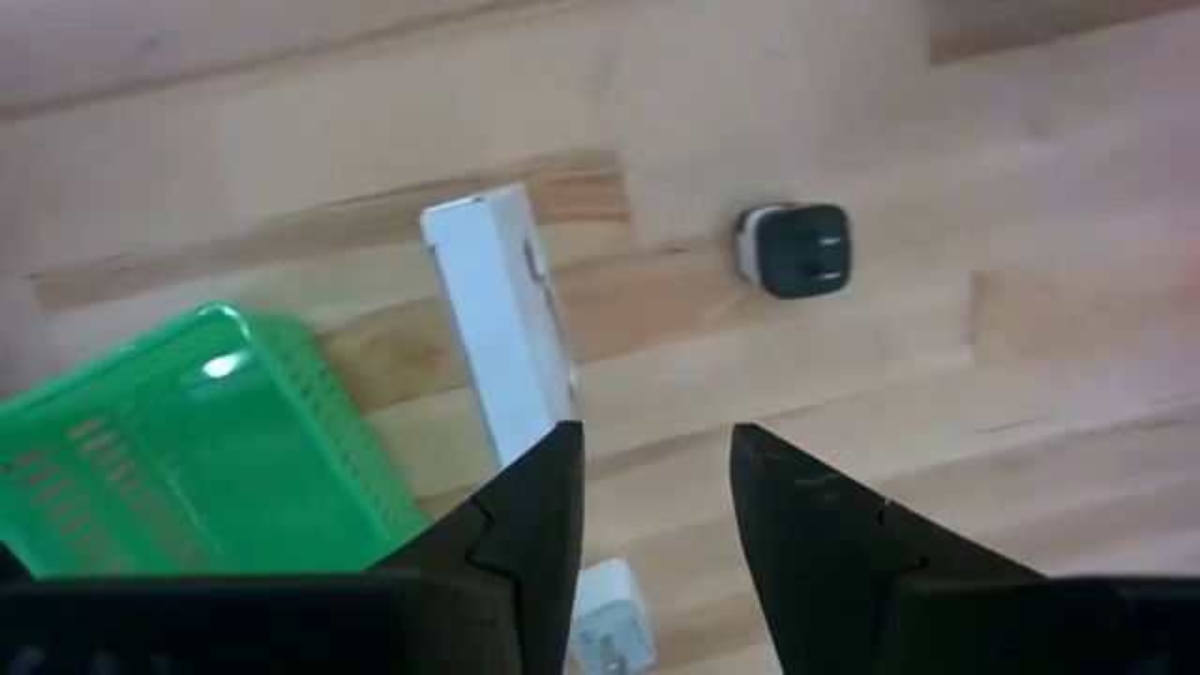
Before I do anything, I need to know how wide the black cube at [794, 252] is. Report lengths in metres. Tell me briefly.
Around 0.042 m across.

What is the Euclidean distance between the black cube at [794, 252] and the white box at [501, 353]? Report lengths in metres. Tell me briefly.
About 0.122 m apart.

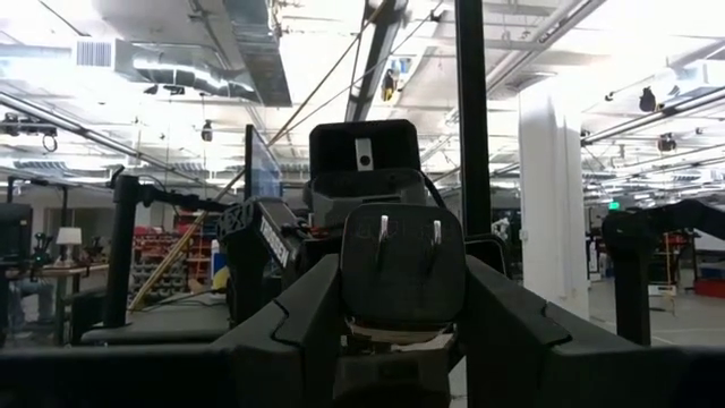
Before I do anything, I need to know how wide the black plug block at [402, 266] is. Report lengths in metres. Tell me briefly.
Around 0.032 m across.

